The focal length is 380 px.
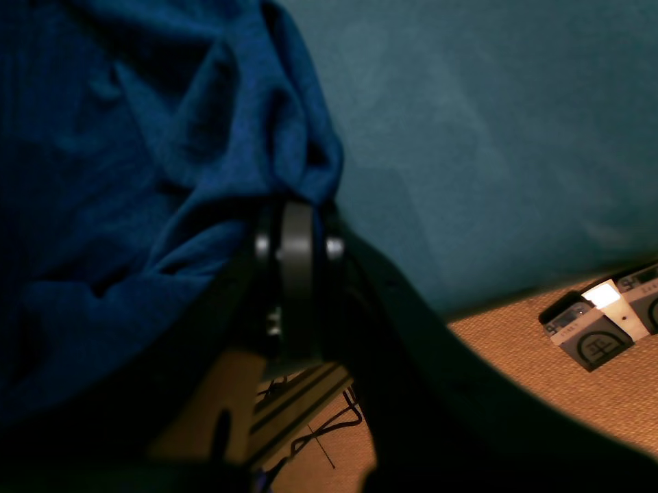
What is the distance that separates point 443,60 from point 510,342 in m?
0.763

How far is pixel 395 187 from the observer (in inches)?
5.69

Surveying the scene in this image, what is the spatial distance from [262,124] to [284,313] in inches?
2.35

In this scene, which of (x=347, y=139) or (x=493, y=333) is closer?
(x=347, y=139)

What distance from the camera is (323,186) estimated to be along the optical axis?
0.116 m

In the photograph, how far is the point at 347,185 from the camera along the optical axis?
6.01 inches

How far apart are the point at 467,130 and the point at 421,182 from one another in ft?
0.076

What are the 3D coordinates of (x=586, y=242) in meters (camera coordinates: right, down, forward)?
(0.079, -0.001, 0.119)

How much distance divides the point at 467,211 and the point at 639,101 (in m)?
0.055

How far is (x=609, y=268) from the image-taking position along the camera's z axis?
0.384ft

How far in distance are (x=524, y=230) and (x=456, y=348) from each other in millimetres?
76

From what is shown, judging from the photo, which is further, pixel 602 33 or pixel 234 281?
pixel 602 33

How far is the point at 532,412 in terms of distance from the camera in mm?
53

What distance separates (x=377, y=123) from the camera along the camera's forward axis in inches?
5.80

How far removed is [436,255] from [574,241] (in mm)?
42

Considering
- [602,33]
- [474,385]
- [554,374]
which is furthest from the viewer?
[554,374]

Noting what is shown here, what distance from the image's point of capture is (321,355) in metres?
0.104

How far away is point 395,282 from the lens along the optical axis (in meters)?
0.084

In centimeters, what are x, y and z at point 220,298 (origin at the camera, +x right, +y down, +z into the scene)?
(-2.3, 1.1, 7.8)

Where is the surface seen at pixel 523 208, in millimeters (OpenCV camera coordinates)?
(63, -12, 126)

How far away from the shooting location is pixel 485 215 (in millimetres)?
131

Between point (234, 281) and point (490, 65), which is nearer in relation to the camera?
point (234, 281)

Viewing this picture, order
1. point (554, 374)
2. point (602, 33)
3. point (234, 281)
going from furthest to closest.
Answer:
1. point (554, 374)
2. point (602, 33)
3. point (234, 281)
